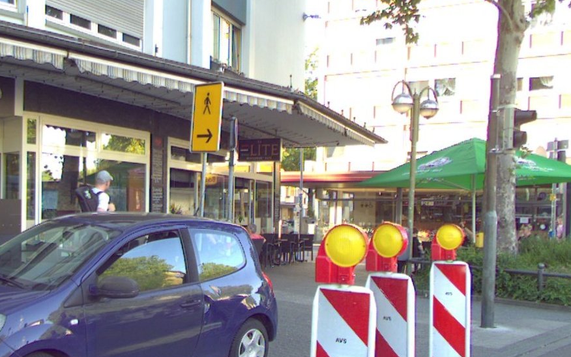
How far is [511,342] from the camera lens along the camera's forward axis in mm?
8252

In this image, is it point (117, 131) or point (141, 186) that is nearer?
point (117, 131)

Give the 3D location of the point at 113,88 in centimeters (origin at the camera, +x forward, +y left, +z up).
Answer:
(1170, 317, 162)

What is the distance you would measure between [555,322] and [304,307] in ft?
11.1

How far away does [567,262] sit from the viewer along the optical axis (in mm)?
13008

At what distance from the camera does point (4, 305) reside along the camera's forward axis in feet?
13.0

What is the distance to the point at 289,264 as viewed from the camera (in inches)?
707

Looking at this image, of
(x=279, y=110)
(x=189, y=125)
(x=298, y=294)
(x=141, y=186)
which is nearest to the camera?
(x=189, y=125)

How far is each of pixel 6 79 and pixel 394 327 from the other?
7.01 metres

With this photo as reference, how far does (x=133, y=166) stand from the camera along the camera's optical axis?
13547 millimetres

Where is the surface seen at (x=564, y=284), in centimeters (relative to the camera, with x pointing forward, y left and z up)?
(1179, -444, -170)

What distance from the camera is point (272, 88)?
12.2m

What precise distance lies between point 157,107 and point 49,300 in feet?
32.5

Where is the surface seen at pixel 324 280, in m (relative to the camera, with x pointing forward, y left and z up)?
(3.30, -0.18, -0.49)

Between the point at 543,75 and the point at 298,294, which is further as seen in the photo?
the point at 543,75

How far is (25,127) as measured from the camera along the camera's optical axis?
10.4 meters

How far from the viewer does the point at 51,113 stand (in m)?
10.9

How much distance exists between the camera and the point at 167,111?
14.3 metres

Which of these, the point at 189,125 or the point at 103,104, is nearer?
the point at 189,125

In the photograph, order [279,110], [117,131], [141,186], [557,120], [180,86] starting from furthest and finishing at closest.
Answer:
[557,120], [279,110], [141,186], [117,131], [180,86]

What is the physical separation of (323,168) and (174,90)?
22418 mm

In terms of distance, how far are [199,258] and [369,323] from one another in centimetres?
399

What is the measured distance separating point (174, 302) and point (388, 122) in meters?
31.3
